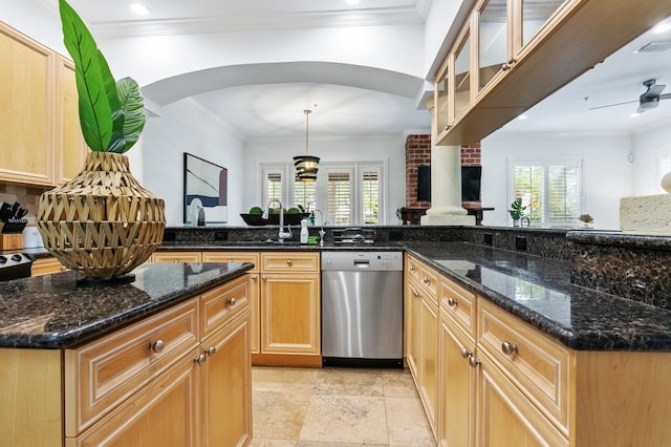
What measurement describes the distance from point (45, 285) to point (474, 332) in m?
1.26

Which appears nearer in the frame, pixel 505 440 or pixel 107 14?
pixel 505 440

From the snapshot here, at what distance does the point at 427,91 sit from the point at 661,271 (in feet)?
7.73

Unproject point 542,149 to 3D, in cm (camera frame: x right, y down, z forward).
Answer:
(392, -140, 627)

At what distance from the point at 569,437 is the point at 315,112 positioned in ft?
16.5

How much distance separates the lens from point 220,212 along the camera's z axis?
5.28 metres

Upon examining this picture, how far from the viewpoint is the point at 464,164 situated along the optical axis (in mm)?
5617

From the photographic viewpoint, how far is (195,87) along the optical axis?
312 cm

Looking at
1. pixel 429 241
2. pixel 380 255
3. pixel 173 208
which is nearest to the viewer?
pixel 380 255

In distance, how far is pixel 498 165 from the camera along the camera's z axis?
6316 mm

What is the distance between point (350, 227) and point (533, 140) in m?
5.19

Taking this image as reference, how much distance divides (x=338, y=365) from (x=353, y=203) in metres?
4.37

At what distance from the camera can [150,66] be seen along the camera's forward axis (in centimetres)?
287

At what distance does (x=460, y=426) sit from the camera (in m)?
1.13

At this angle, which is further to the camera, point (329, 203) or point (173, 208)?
point (329, 203)

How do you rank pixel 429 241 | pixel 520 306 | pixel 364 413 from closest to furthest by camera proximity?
pixel 520 306 < pixel 364 413 < pixel 429 241

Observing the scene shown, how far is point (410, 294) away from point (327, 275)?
0.60m

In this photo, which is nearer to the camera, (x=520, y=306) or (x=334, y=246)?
(x=520, y=306)

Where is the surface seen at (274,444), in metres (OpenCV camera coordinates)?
(-0.30, 1.08, 1.62)

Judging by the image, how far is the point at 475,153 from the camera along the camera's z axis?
222 inches

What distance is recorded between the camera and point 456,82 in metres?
2.05

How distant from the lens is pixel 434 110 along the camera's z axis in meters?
2.64

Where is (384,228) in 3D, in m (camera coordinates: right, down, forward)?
(0.43, 0.04, 2.95)
